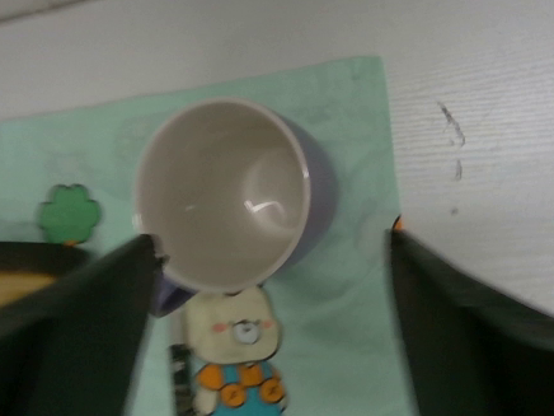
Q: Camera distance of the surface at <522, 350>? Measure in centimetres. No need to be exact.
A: 7 cm
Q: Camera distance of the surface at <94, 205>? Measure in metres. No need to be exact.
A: 0.35 m
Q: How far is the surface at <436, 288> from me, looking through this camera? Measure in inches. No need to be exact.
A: 4 in
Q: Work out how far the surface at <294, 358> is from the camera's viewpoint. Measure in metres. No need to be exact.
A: 0.31 m
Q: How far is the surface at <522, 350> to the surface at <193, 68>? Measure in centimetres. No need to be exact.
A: 29 cm
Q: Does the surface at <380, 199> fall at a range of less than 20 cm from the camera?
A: Nope
